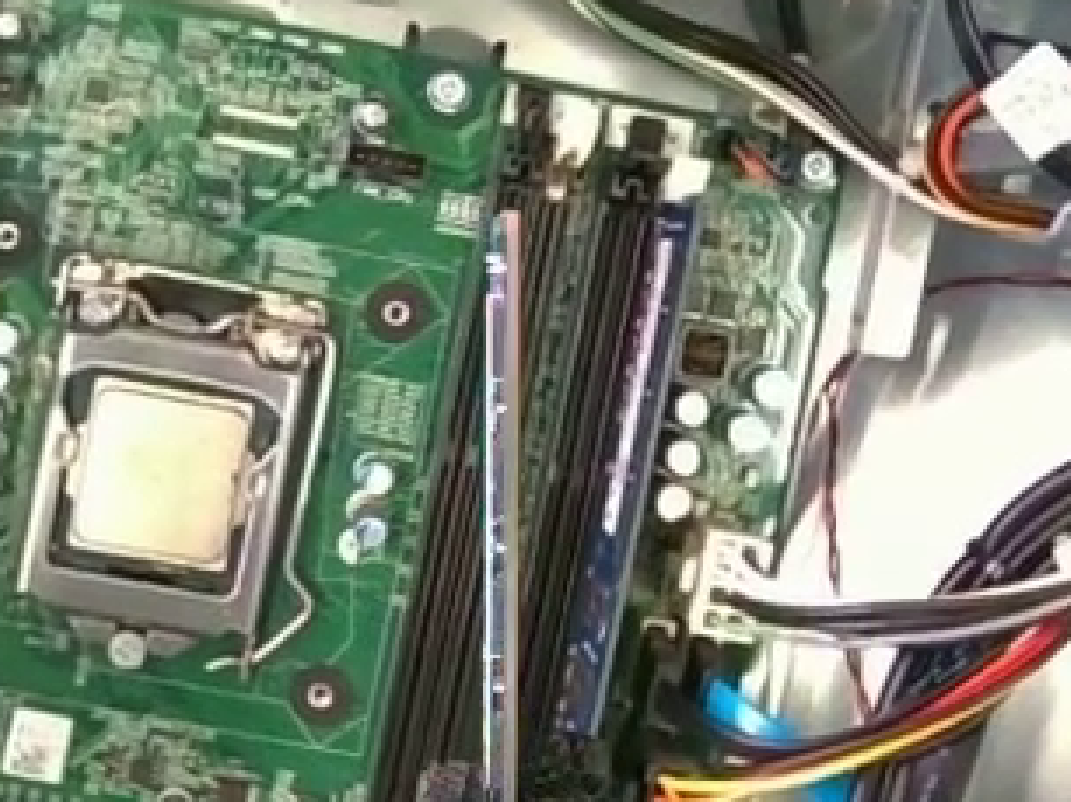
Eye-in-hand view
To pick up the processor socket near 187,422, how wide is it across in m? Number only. 0.049
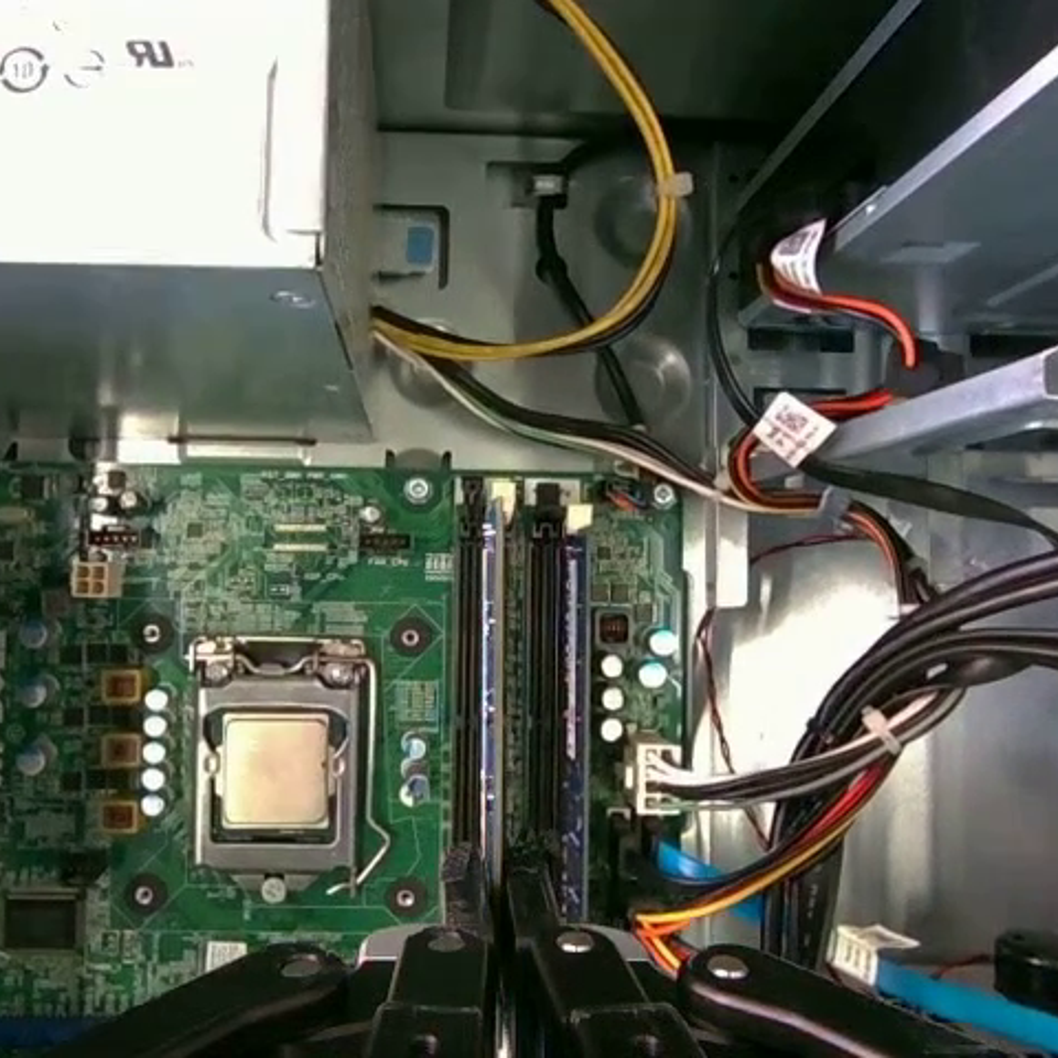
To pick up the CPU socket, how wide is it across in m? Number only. 0.049
